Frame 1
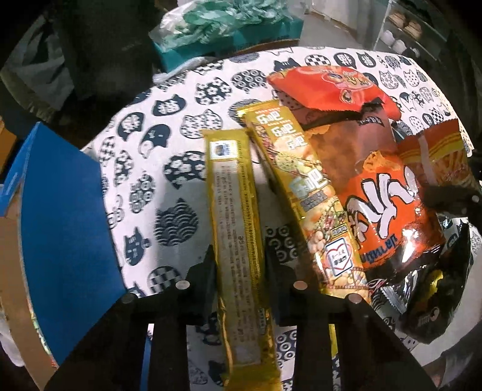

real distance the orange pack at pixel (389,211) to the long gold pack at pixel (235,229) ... 0.11m.
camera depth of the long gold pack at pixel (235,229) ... 0.11m.
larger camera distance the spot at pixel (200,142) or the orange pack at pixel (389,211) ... The spot at pixel (200,142).
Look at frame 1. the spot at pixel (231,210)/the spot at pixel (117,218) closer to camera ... The spot at pixel (231,210).
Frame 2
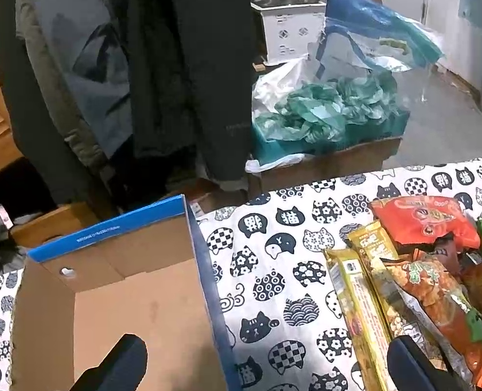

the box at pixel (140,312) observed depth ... 0.34m.
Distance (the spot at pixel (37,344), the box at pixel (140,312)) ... 0.14m.
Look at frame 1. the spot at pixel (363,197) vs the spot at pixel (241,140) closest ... The spot at pixel (363,197).
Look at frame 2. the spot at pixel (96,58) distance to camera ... 0.48m.
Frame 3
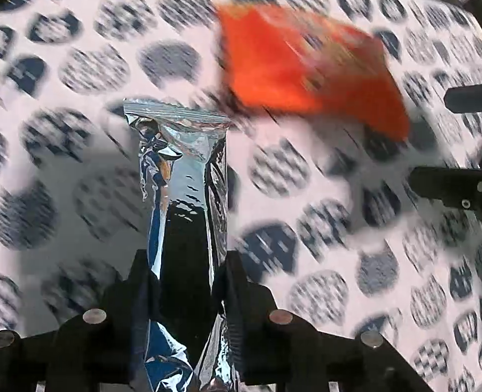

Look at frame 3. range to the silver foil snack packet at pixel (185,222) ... 0.11m.
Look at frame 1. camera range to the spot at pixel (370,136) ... 0.10m.
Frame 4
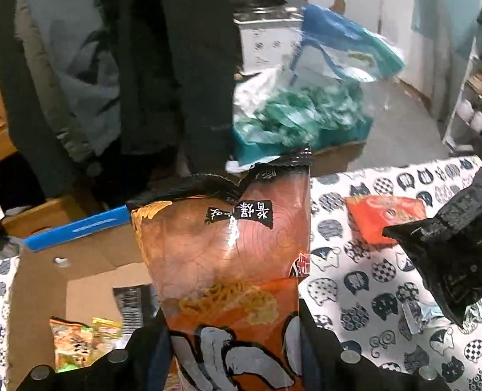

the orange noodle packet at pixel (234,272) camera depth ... 0.09m.
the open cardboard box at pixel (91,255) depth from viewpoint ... 0.32m.
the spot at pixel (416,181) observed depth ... 0.42m.
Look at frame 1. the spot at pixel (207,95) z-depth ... 0.18m.
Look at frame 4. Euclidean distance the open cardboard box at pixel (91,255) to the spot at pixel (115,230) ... 0.06m.
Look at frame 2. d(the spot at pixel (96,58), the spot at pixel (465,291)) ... 0.67m.
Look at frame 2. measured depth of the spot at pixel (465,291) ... 0.24m.
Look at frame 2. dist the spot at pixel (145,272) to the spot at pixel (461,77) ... 1.92m.
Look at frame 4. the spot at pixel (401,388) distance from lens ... 0.06m.
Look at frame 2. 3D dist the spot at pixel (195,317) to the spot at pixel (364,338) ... 0.19m.
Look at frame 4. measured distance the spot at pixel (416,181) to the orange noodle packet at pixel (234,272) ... 0.46m.
